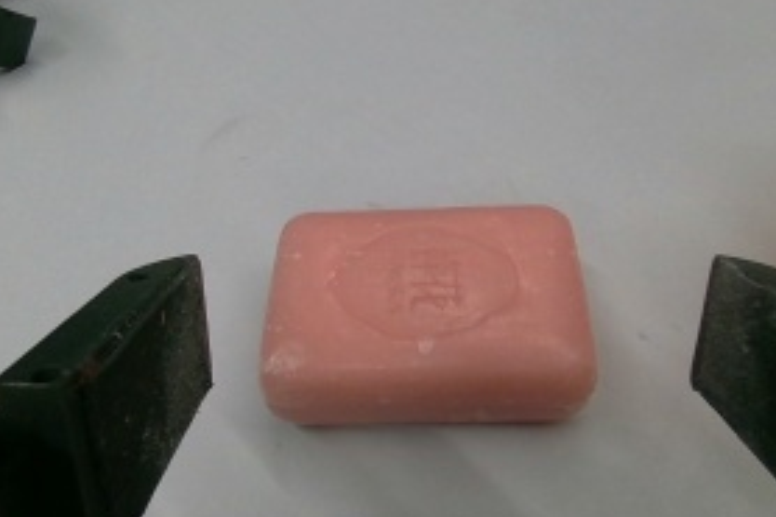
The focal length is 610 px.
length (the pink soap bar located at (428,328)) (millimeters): 73
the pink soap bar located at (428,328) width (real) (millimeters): 52
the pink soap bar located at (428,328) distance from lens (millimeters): 136
